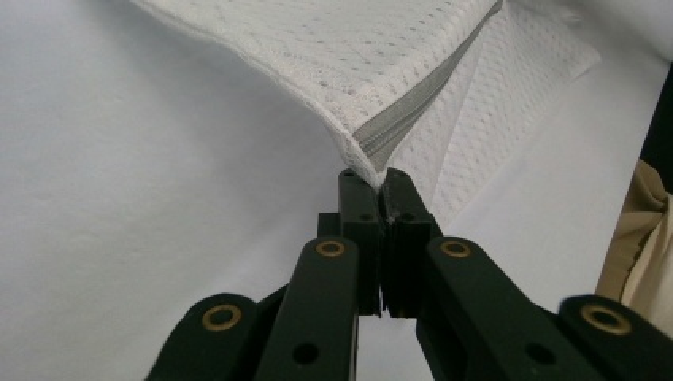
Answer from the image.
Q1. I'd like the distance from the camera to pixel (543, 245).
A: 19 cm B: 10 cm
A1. A

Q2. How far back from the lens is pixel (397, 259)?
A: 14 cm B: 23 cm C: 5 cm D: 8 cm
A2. D

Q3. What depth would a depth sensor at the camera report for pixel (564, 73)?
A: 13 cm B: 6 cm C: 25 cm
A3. C

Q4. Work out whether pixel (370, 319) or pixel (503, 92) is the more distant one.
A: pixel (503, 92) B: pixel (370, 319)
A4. A

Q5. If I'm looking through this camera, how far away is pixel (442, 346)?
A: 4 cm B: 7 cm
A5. B

